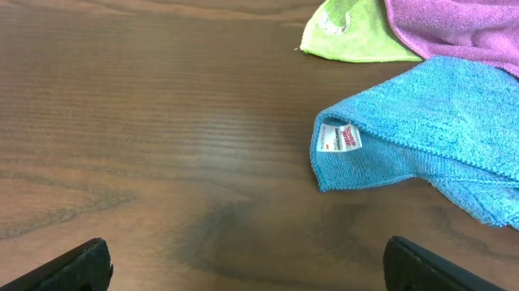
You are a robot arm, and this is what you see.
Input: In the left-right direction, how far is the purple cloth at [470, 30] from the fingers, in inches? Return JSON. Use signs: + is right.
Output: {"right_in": 7}
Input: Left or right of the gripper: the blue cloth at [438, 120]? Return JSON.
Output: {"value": "right"}
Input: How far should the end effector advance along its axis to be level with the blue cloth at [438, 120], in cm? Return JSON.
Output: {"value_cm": 12}
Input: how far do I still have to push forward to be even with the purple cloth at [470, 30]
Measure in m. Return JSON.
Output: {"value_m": 0.18}
